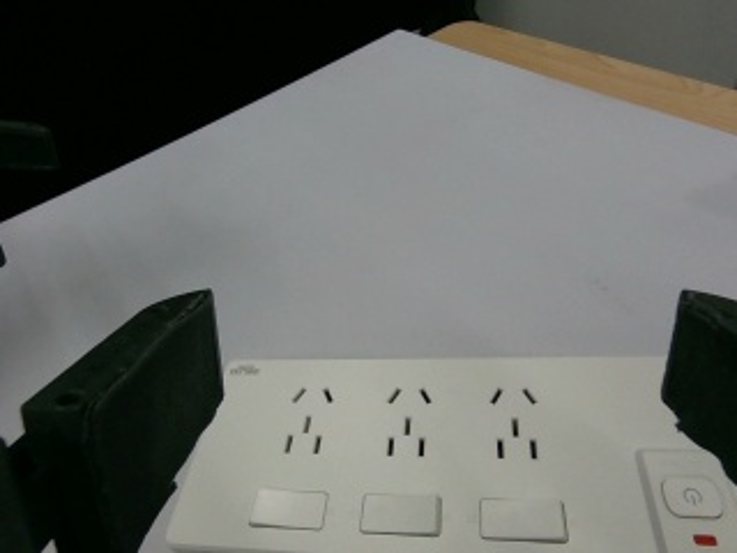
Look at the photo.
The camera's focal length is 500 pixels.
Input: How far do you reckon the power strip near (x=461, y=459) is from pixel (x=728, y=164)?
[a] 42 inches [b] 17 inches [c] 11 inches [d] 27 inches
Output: [c]
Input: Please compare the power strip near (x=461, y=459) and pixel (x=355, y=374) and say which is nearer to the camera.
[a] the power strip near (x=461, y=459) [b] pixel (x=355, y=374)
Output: [a]
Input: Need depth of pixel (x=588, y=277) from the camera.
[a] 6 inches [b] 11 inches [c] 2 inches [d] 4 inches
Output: [b]
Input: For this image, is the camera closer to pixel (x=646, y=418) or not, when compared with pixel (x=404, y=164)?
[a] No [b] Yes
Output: [b]
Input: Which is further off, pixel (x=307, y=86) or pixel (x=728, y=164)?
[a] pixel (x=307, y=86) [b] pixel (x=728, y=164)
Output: [a]
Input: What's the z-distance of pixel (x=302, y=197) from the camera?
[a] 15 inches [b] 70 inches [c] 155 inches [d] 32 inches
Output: [a]
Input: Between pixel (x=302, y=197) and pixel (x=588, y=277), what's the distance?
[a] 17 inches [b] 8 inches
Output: [b]
